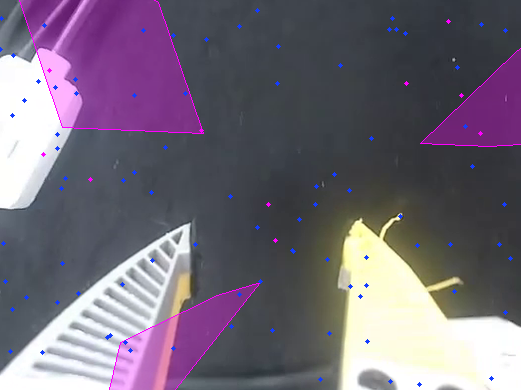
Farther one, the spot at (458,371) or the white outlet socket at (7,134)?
white outlet socket at (7,134)
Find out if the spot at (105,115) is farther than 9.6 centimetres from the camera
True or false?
true
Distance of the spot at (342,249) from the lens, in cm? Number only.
18.6
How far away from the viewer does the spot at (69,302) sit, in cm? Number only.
17.3
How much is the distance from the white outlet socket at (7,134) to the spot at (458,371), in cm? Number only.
15.7
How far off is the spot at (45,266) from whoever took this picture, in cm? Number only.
17.2
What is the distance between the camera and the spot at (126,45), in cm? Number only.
18.1
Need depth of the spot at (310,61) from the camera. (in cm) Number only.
18.9
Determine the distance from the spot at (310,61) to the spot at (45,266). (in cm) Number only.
13.4
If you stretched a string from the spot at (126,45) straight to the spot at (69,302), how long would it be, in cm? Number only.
10.4
